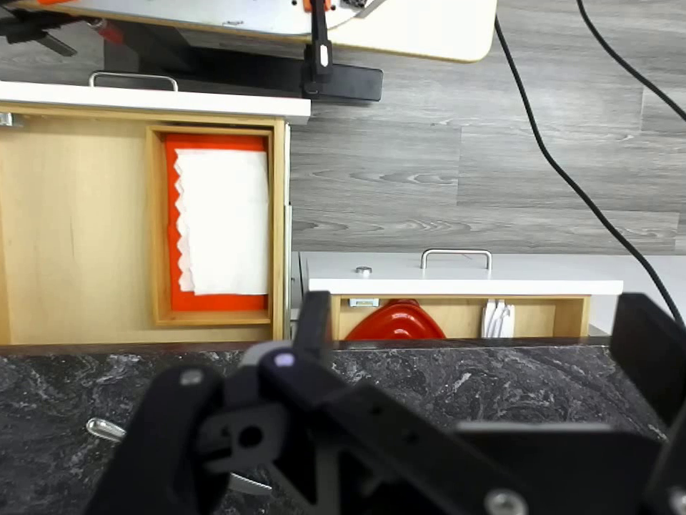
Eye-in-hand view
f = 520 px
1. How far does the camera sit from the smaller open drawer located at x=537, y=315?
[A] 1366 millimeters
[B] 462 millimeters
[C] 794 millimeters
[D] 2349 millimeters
C
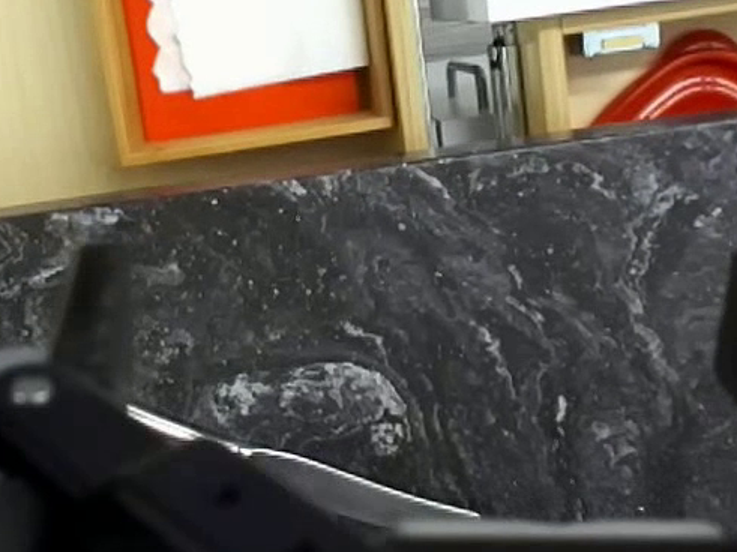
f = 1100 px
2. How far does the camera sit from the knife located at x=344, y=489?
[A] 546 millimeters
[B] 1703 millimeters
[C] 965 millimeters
A
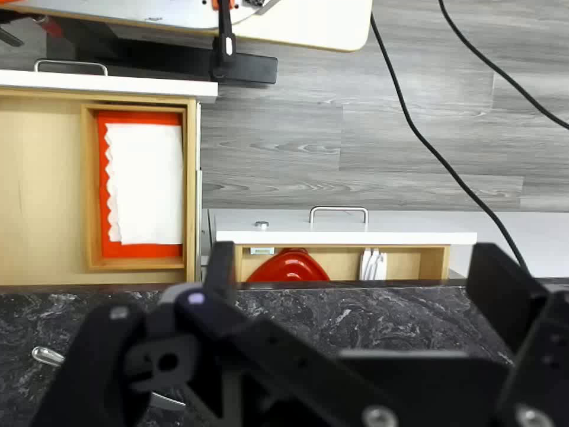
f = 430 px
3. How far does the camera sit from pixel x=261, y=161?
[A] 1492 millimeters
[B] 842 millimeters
A
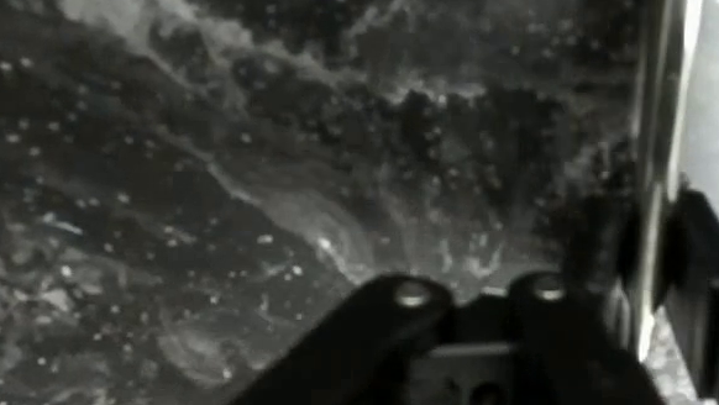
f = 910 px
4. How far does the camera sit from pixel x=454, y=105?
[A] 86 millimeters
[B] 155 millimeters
B
